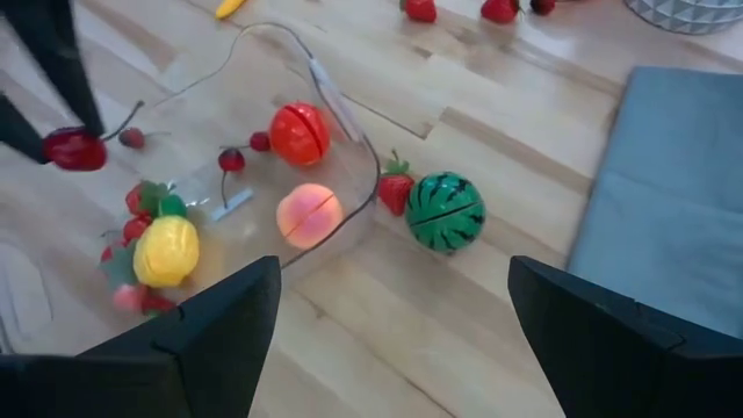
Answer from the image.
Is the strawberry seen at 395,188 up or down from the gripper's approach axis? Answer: The gripper should go down.
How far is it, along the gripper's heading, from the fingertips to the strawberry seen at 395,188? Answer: 204 mm along the approach axis.
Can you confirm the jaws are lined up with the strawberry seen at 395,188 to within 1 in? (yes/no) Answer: no
